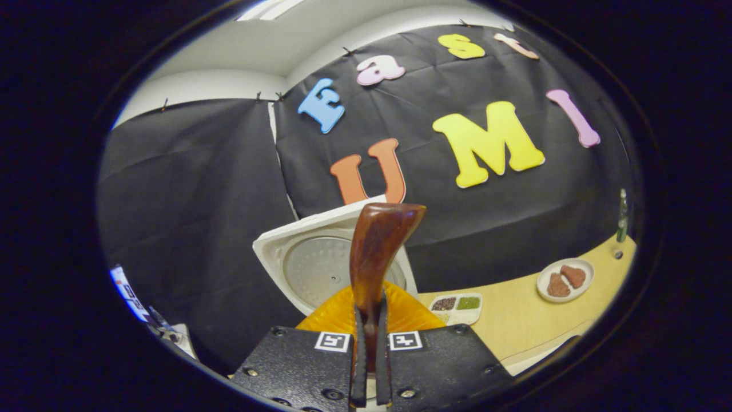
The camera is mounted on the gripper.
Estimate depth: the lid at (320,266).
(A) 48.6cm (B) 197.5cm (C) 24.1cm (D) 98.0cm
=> C
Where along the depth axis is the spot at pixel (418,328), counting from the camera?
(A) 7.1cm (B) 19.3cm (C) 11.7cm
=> A
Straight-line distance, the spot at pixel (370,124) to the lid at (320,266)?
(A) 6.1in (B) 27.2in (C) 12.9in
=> B
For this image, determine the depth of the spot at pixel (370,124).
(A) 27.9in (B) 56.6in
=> A
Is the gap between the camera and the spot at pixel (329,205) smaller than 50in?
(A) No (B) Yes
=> B
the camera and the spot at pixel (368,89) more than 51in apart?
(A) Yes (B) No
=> B
